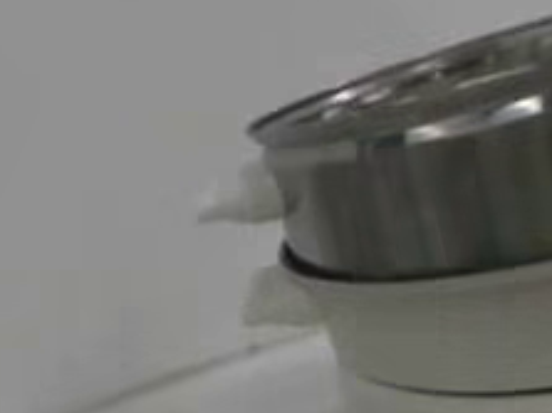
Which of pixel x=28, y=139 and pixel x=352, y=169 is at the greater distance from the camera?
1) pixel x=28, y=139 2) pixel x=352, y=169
1)
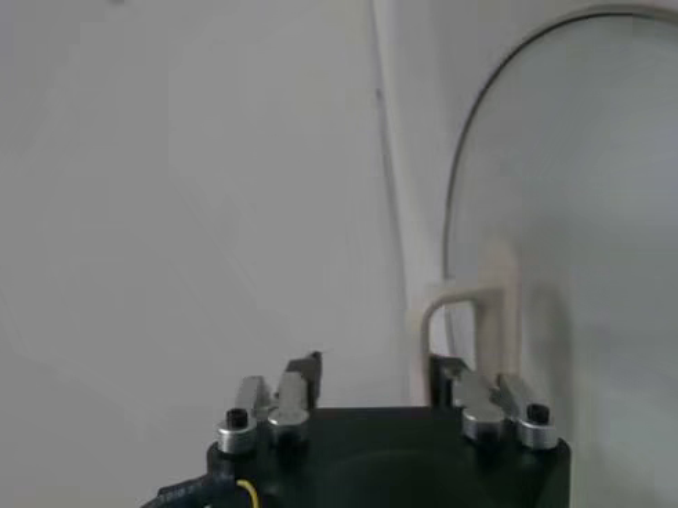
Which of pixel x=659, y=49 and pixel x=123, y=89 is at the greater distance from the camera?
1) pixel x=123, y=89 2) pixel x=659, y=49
1)
